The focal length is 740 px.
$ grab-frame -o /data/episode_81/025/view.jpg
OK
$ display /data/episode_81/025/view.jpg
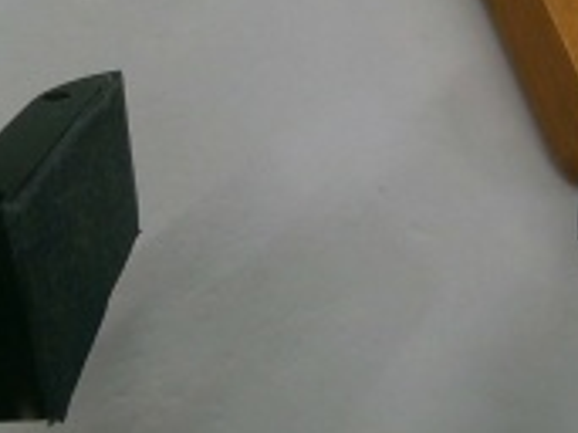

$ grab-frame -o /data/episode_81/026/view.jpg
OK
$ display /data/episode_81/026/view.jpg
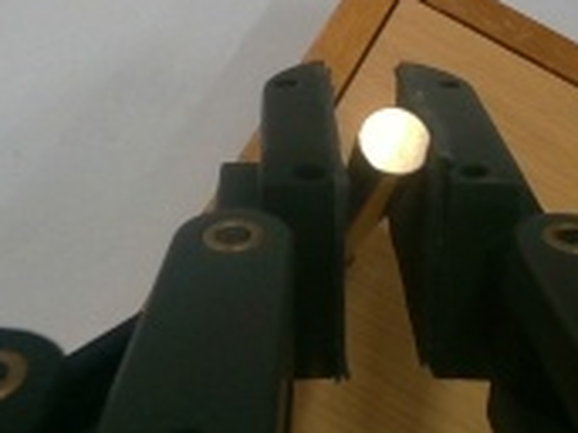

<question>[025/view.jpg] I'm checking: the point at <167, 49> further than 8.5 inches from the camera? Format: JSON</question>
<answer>{"value": false}</answer>
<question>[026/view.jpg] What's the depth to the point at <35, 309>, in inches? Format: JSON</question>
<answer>{"value_in": 4.7}</answer>
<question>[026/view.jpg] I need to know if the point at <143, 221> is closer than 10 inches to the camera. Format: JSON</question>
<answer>{"value": true}</answer>
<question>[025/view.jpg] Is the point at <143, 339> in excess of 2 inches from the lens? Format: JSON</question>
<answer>{"value": true}</answer>
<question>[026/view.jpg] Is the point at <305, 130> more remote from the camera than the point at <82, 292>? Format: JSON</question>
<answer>{"value": false}</answer>
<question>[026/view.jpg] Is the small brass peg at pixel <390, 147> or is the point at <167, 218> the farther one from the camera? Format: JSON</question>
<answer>{"value": "point at <167, 218>"}</answer>
